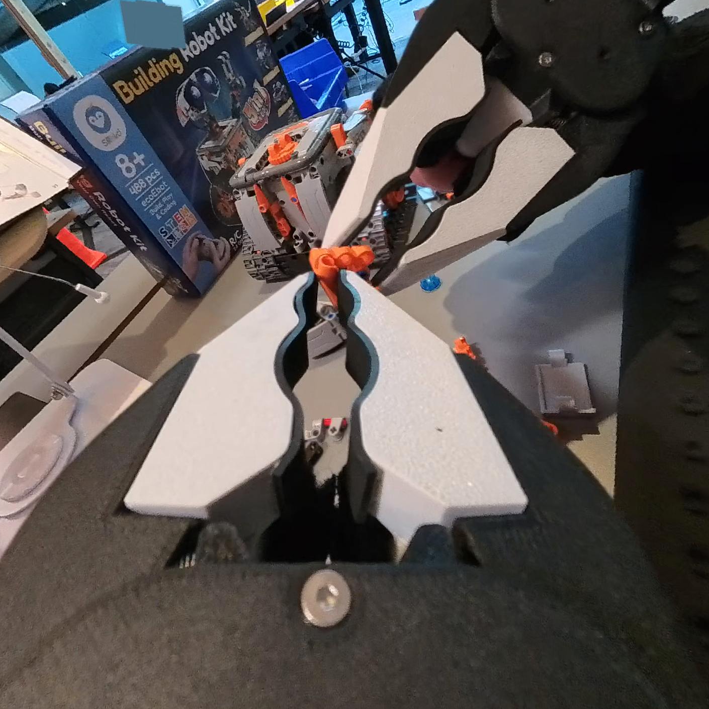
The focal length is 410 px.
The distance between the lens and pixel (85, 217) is 3968 mm.
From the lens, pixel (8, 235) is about 292 mm away.
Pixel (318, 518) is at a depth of 234 mm.
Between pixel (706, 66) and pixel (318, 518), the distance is 321 mm.
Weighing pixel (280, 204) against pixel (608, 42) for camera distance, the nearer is pixel (608, 42).
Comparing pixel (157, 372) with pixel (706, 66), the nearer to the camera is pixel (706, 66).
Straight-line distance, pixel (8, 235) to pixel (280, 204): 214 mm.
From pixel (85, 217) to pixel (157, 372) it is 4678 mm.
